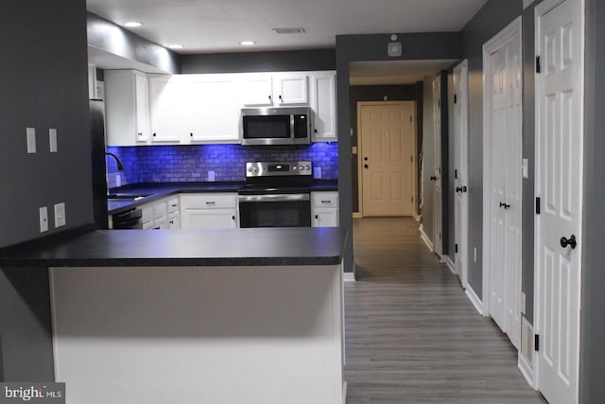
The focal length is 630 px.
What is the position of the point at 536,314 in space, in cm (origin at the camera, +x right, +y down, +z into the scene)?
(130, 63, 353)

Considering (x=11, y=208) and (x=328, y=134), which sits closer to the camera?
(x=11, y=208)

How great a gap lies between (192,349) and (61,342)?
0.66 m

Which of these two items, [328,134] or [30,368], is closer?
[30,368]

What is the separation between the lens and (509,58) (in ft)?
13.8

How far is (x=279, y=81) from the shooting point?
6.84 metres

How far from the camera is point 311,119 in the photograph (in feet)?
22.3

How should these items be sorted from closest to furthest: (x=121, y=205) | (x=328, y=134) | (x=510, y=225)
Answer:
(x=510, y=225) < (x=121, y=205) < (x=328, y=134)

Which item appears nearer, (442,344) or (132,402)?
(132,402)

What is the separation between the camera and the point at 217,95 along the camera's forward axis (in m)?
6.93

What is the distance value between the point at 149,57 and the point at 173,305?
372 centimetres

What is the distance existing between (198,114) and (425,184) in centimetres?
321

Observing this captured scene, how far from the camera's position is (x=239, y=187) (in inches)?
268

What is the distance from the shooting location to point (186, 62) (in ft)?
23.4

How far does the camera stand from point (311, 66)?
7.02 metres

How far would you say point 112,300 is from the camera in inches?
122

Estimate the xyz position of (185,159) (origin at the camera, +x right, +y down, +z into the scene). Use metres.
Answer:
(-1.36, -0.50, 7.40)

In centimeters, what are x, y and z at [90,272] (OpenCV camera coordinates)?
(-104, 34, 311)

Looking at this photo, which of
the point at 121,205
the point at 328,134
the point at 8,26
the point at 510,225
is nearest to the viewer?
the point at 8,26

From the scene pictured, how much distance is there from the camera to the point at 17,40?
2836 millimetres

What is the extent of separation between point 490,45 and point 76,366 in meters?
3.57

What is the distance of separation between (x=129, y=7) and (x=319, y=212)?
288 centimetres

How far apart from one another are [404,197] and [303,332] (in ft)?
27.7
